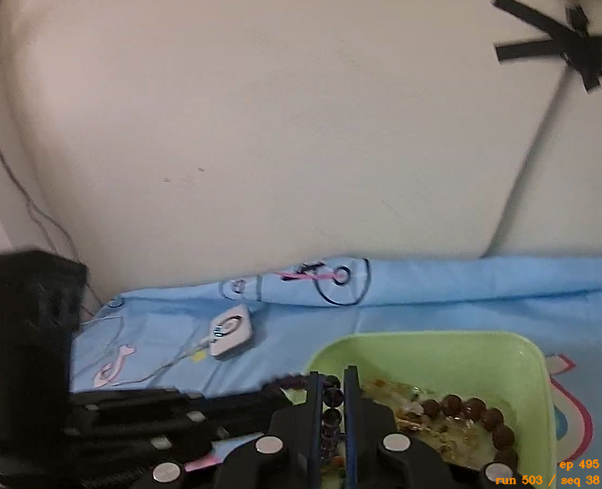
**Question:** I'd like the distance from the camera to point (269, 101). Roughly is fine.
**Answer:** About 35 cm.

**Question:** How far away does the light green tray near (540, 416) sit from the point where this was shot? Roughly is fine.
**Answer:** About 13 cm.

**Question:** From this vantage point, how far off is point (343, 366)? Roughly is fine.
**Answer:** About 25 cm.

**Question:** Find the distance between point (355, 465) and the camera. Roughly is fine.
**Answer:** About 7 cm.

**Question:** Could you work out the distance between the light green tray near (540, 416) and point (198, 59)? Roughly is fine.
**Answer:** About 48 cm.

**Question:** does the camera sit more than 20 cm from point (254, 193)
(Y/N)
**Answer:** Y.

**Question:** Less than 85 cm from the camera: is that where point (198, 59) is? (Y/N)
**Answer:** Y.

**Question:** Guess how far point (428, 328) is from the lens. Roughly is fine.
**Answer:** About 30 cm.

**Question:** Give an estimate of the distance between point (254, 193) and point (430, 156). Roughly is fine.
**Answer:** About 22 cm.

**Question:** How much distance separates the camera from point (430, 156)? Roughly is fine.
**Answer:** About 30 cm.

